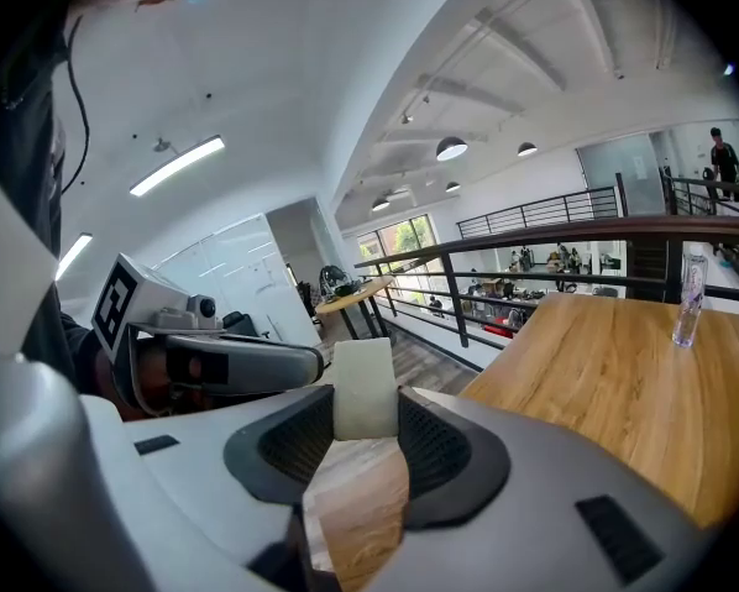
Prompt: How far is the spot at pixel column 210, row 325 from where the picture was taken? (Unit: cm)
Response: Around 13.9 centimetres.

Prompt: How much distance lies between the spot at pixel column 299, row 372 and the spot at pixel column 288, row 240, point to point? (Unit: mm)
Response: They're about 5400 millimetres apart.

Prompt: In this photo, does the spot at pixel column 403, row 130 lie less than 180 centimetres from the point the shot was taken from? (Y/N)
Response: N

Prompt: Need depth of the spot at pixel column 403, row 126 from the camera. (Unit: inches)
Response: Maybe 120.4 inches.

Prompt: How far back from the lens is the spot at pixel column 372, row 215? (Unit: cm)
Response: It's about 570.3 centimetres away.

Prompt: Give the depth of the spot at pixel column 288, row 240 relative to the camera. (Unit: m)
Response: Around 4.792 metres.

